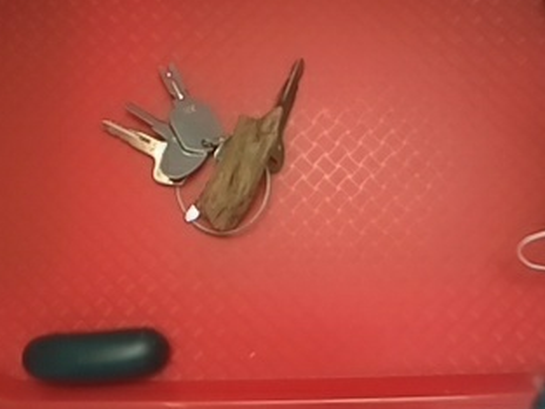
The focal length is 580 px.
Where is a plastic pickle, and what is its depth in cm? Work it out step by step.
Pixel: (96, 354)
Edges: (23, 361), (169, 351)
Apparent span = √((169 - 23)² + (361 - 351)²) = 146 px
True span ≈ 6.9 cm
Distance from the camera = focal length × true span / apparent span = 580 × 6.9 / 146 = 27.4 cm
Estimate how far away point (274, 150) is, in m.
0.272
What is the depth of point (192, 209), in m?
0.288
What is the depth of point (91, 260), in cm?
28.9
